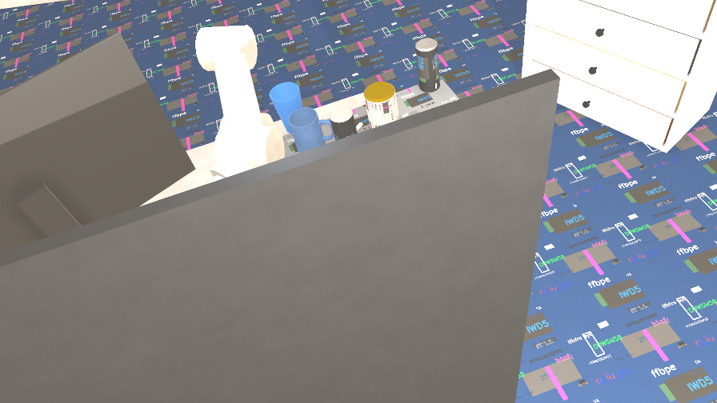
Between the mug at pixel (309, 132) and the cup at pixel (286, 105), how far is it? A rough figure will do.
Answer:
0.1m.
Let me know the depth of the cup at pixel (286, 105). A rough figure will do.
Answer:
1.3m.
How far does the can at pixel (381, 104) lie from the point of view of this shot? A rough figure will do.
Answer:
1.3m.
